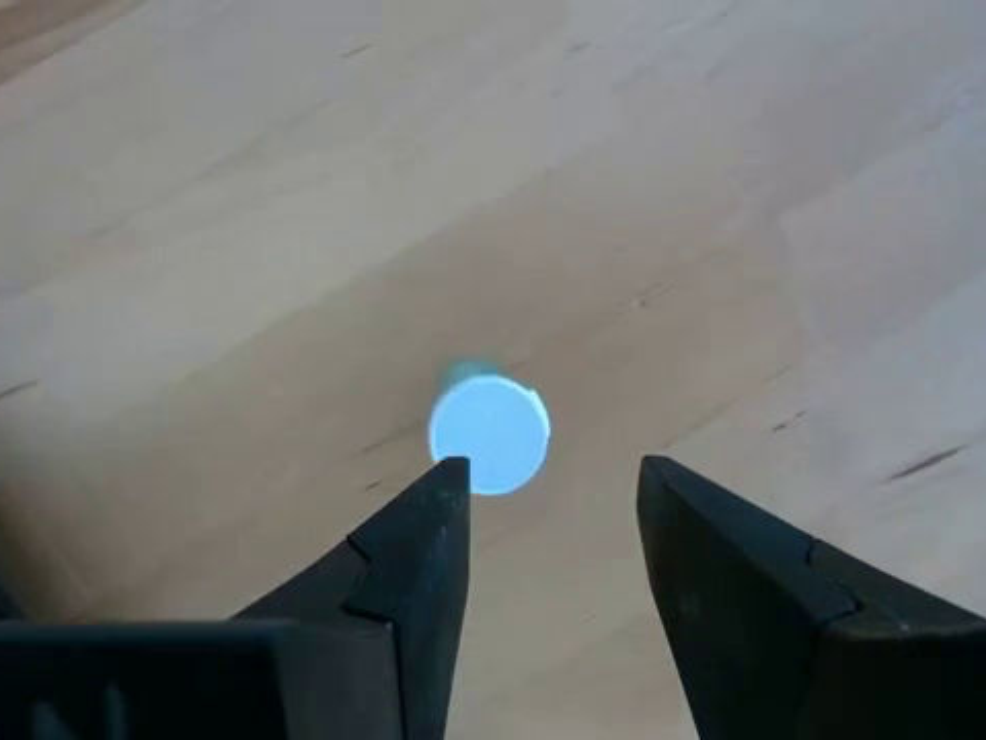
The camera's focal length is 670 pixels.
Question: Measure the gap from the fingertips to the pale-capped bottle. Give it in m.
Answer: 0.040 m.

